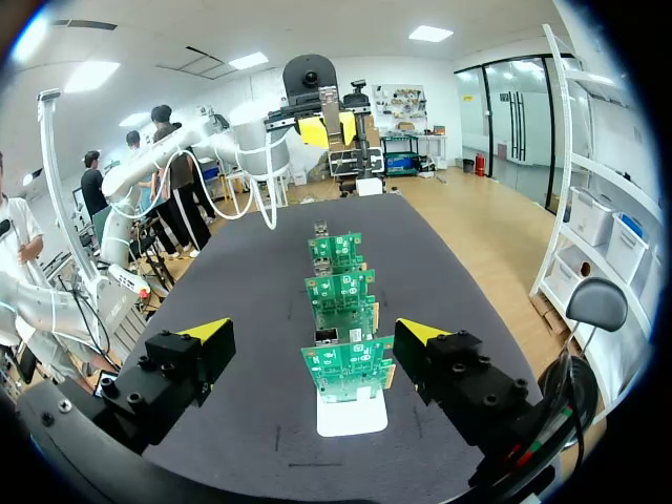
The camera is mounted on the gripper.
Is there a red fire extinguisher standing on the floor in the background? Yes, a red fire extinguisher stands on the floor near the glass doors.
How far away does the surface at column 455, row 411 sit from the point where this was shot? The surface at column 455, row 411 is at a depth of 45 millimeters.
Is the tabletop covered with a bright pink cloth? No, the tabletop has a plain dark grey surface.
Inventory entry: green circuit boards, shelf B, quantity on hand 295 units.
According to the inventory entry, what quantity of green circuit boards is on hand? 295 units
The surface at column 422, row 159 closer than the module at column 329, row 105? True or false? false
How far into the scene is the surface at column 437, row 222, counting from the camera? The distance from the camera to the surface at column 437, row 222 is 2046 millimeters.
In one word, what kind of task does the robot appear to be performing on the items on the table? Assembly
